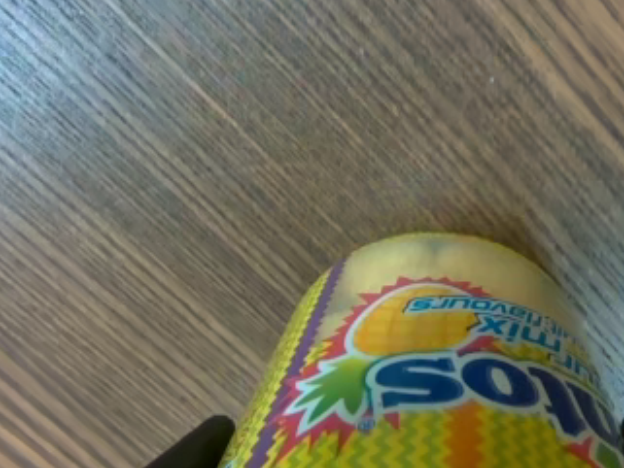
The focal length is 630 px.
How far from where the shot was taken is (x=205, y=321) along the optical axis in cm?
13.4

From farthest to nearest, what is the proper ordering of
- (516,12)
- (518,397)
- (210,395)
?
(210,395)
(516,12)
(518,397)

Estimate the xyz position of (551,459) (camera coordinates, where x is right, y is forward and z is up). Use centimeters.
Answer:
(2.7, 6.7, -2.5)

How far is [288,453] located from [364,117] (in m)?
0.06

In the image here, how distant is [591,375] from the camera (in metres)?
0.09

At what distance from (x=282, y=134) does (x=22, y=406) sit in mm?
90

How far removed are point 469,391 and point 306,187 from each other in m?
0.06

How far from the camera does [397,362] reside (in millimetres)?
81

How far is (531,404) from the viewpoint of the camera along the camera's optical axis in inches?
2.93

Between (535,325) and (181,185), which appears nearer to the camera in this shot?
(535,325)

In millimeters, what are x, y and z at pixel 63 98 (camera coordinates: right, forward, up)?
(-44, 122, 25)

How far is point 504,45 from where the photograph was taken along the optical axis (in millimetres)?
100

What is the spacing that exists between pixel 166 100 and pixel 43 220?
37mm

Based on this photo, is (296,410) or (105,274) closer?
(296,410)

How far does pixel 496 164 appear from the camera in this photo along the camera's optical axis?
0.11m

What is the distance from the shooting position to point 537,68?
3.95 inches

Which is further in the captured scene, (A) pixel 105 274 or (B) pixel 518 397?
(A) pixel 105 274

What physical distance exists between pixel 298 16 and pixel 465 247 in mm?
49

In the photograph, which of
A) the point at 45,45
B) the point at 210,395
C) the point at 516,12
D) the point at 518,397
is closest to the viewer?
the point at 518,397

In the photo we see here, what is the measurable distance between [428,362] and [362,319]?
0.02 meters

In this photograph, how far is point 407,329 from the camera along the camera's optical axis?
0.09 metres

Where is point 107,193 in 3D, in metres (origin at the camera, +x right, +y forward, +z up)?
(-0.038, 0.128, 0.008)

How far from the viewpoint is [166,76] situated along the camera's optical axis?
0.12 m
